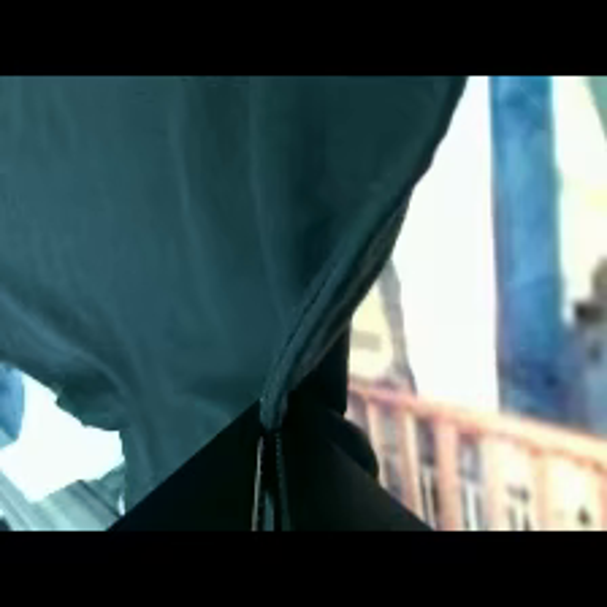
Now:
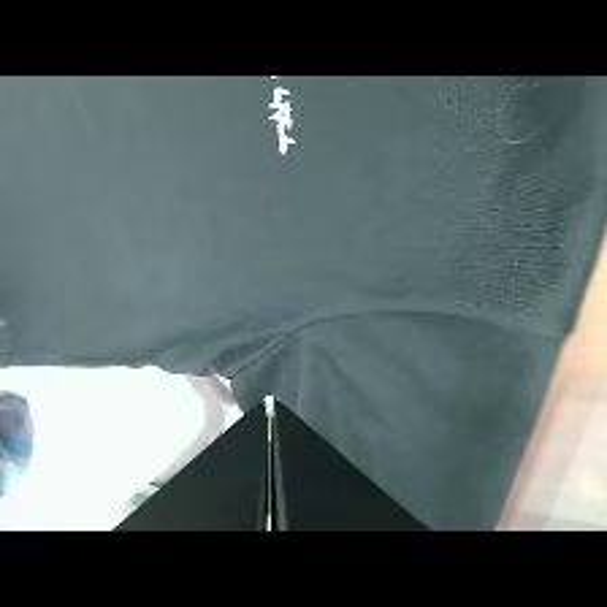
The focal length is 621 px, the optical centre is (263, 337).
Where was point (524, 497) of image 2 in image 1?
out of view
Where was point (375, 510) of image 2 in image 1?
on the gripper
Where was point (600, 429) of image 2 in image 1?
out of view
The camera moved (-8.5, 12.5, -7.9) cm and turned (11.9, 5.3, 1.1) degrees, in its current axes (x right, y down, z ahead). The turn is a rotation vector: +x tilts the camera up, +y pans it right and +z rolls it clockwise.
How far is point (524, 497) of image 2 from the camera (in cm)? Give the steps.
Match in image 1: out of view, so can't triangulate
Depth ~ 28.8 cm
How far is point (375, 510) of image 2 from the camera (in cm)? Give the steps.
Match in image 1: it moves with the camera, so can't triangulate
Depth ~ 10.5 cm
